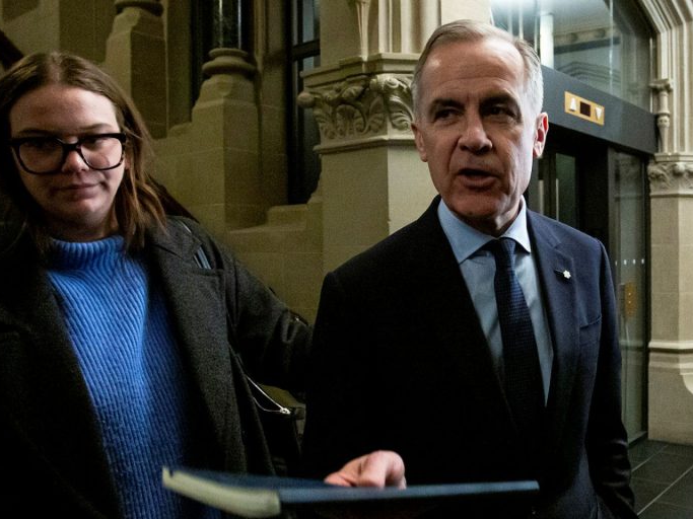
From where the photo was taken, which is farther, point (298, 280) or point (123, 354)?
point (298, 280)

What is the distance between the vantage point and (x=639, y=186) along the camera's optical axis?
5351 mm

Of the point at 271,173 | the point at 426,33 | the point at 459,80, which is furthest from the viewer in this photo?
the point at 271,173

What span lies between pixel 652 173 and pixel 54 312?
5.33m

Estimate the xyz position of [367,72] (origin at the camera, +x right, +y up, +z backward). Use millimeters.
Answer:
(88, 788, -2694)

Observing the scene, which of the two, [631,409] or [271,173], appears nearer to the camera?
[271,173]

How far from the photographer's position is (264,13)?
4.27 meters

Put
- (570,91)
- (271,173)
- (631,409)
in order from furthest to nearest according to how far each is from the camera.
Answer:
(631,409) > (271,173) > (570,91)

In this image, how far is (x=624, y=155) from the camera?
5.03 meters

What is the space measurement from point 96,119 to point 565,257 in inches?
34.3

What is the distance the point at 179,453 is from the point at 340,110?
1980 millimetres

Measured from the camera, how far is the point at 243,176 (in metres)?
4.14

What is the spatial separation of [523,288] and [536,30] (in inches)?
119

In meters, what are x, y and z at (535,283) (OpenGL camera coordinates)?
(0.34, -0.04, -1.17)

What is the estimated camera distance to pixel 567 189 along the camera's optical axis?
4.51 meters

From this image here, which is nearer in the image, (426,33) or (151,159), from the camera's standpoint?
(151,159)

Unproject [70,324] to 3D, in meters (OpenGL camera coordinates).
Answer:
(-0.46, -0.11, -1.04)

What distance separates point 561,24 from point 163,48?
2.75 meters

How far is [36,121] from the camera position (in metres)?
1.00

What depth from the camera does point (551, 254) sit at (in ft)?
3.92

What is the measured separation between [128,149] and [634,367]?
16.3ft

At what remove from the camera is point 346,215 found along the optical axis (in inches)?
111

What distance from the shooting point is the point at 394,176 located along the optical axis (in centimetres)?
267
